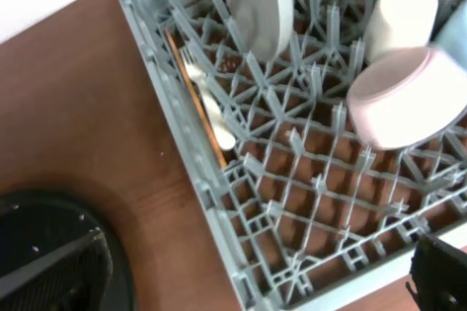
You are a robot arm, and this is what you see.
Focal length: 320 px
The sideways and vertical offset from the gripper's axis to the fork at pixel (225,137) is 4.7 centimeters left and 10.6 centimeters down.
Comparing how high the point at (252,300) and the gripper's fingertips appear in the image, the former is lower.
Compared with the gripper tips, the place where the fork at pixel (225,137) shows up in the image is higher.
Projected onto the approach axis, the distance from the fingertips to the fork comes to 29.9 centimeters.
